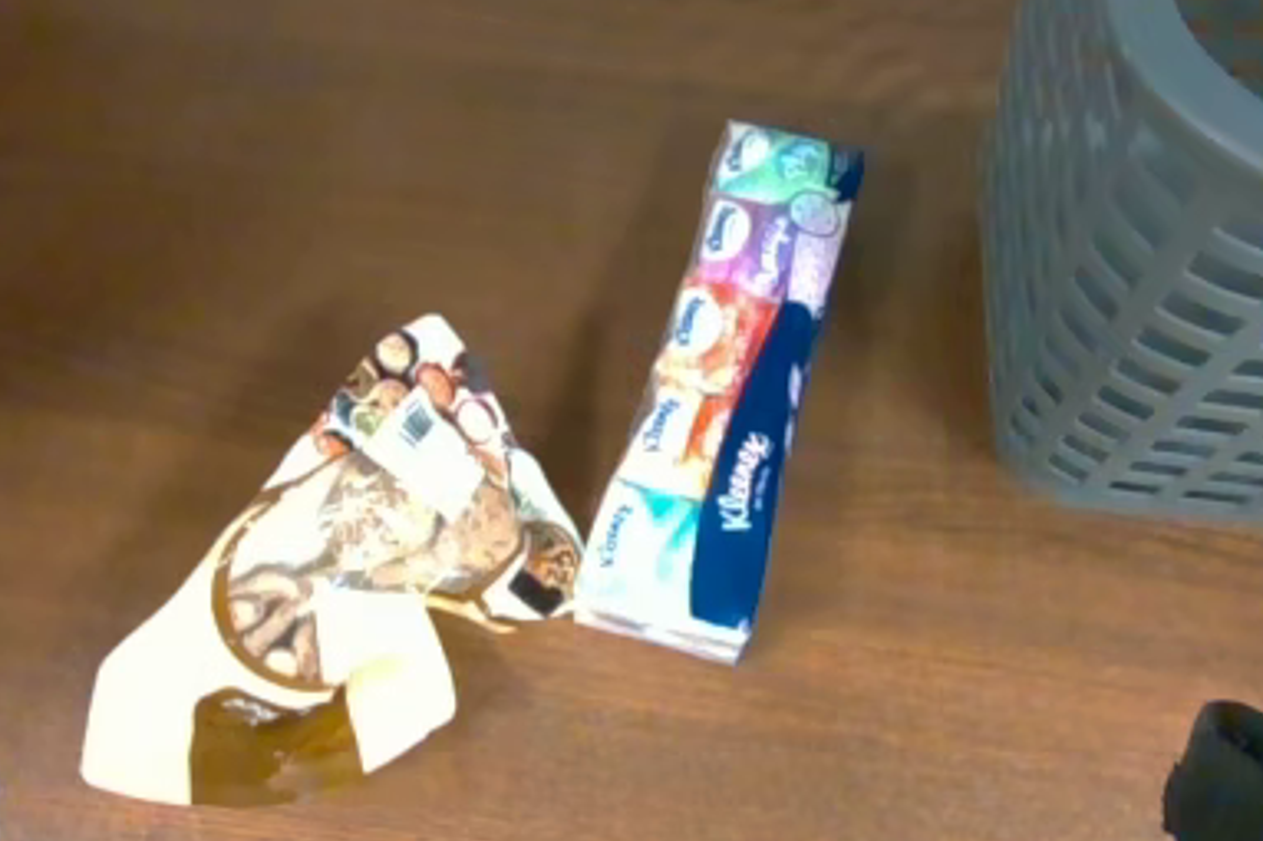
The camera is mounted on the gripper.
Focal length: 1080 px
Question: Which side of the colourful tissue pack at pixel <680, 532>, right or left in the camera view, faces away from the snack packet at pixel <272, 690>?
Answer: right

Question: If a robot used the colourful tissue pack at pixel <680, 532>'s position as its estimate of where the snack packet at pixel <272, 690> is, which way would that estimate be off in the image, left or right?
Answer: right

